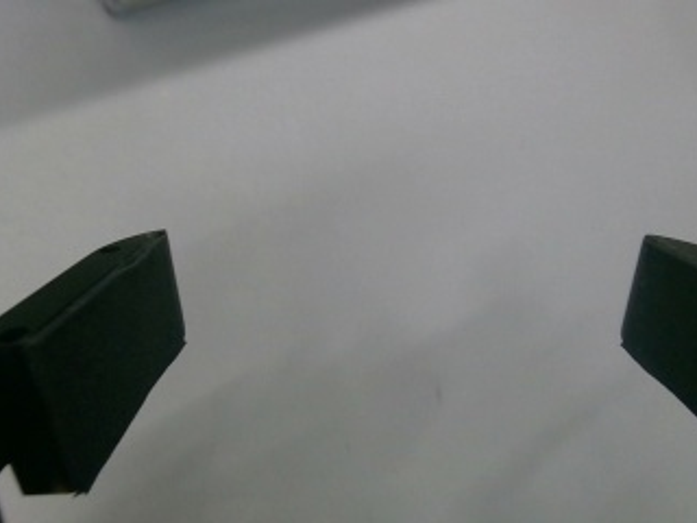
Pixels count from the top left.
Pixel (20, 404) has a depth from the camera of 6.1 cm.
Of pixel (547, 62) and pixel (549, 502), the camera is closer to pixel (549, 502).
Between pixel (589, 83) and pixel (408, 419), the object deeper in the scene is pixel (589, 83).
From pixel (549, 502) to pixel (408, 419) it is 3.9 cm.
Measured from the camera, pixel (449, 46) is 20.1 cm away.
The range from the camera to pixel (634, 75) is 19.9 cm.
